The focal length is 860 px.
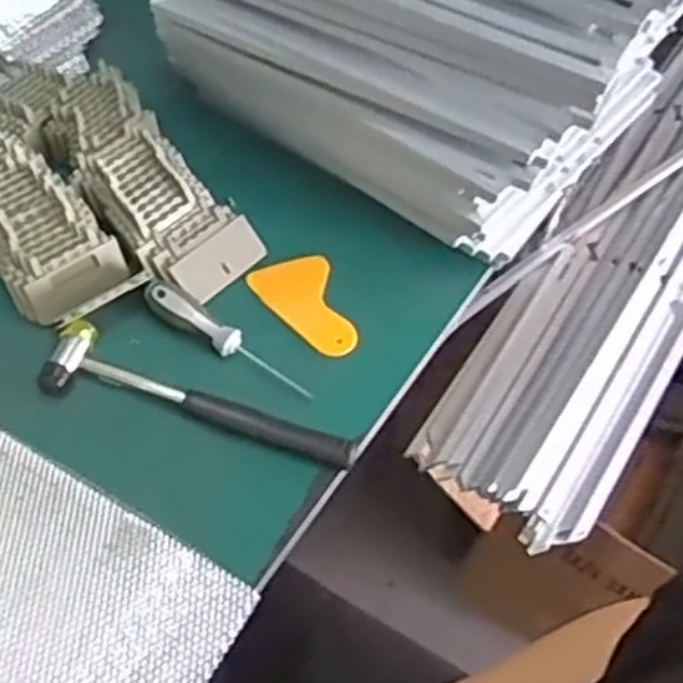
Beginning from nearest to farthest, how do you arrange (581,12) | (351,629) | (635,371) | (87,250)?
(581,12) < (87,250) < (351,629) < (635,371)

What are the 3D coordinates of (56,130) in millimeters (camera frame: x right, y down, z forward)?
(-253, -188, 736)

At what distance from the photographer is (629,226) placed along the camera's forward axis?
3.322 ft

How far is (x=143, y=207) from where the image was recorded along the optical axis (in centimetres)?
70.1

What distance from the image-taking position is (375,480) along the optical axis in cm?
121.3

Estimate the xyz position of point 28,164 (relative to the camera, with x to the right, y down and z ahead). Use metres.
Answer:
(-0.268, -0.152, 0.707)

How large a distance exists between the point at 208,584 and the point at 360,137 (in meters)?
0.366

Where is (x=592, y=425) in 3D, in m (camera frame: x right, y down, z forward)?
(0.240, 0.082, 0.876)

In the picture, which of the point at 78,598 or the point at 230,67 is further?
the point at 230,67

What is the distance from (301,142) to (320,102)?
79 millimetres

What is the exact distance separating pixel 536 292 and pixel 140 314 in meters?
0.478

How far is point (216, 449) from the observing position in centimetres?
64.0

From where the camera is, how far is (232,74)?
0.728 m

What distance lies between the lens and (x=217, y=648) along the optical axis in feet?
1.810

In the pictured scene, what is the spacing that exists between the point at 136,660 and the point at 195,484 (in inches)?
5.82

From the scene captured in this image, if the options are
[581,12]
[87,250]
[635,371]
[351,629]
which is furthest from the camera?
[635,371]

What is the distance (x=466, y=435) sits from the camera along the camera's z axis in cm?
85.9

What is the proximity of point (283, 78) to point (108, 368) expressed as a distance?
270 millimetres

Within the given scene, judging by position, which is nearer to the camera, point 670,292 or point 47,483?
point 47,483

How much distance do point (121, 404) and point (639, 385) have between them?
537mm

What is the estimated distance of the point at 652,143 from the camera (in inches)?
43.70

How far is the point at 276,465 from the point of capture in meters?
0.635

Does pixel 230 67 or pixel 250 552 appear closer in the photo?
pixel 250 552
